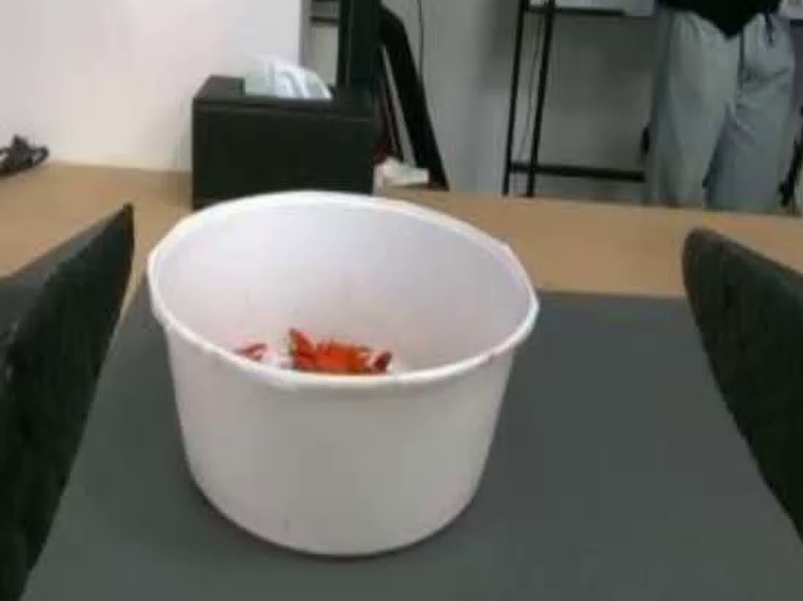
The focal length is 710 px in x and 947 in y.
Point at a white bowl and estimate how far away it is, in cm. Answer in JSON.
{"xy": [345, 382], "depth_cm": 32.6}
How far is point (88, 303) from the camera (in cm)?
11.1
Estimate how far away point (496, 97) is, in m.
3.060
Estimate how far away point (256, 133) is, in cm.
75.5
